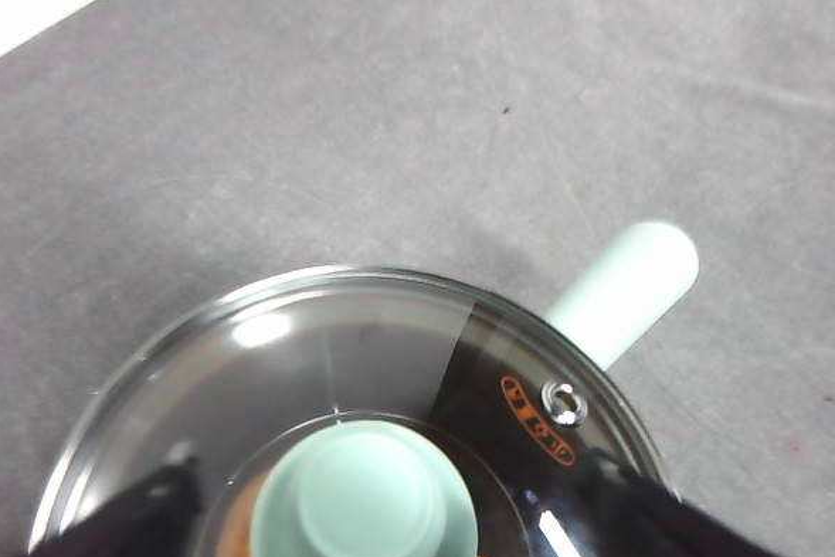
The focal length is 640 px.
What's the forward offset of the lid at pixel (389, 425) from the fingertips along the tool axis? around 0.016 m
